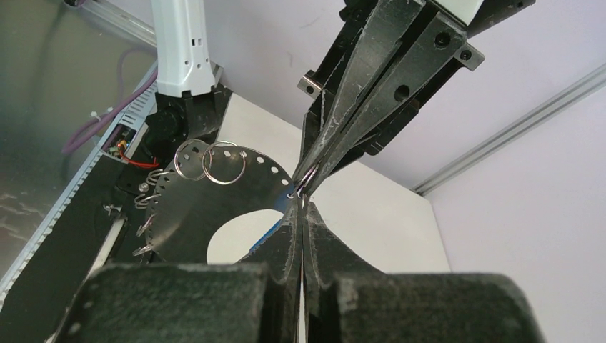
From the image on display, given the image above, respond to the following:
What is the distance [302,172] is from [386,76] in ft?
0.23

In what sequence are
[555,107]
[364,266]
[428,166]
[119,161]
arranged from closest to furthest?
[364,266], [119,161], [555,107], [428,166]

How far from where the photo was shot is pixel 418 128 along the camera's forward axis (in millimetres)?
863

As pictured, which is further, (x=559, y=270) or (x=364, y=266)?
(x=559, y=270)

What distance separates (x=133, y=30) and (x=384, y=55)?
658 mm

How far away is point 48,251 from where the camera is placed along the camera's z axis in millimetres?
351

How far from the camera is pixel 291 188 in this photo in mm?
163

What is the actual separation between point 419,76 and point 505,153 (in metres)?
0.84

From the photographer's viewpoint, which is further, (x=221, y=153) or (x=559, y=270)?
(x=559, y=270)

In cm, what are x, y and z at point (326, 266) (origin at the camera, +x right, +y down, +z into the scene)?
(0.5, 2.3, 7.5)

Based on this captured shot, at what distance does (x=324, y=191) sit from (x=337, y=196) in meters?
0.04

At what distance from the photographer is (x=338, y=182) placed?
2.507 feet

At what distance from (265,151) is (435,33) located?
54.0 cm

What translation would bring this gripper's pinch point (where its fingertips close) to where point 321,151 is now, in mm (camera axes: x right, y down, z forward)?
(10, -28, 19)

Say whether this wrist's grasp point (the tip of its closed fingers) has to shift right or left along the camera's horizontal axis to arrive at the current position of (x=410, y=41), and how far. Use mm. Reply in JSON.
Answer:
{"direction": "right", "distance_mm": 59}

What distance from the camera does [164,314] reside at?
0.03 metres

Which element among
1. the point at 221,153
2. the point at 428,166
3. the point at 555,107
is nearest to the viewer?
the point at 221,153

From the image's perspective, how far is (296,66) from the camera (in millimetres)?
732

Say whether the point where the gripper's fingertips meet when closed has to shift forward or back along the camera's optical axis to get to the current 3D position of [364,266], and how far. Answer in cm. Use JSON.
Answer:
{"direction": "back", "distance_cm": 7.4}

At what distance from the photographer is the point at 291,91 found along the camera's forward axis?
780mm

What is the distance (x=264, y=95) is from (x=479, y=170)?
2.140 feet

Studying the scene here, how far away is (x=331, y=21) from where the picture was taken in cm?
65.5

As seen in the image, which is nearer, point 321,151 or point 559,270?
point 321,151

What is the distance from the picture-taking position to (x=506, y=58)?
0.70m

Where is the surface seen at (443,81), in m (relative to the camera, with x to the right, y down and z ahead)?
(0.088, -0.058, 0.195)

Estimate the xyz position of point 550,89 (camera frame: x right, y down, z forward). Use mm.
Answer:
(611, -204, 760)

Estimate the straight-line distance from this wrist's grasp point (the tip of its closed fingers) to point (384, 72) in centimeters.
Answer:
8.7
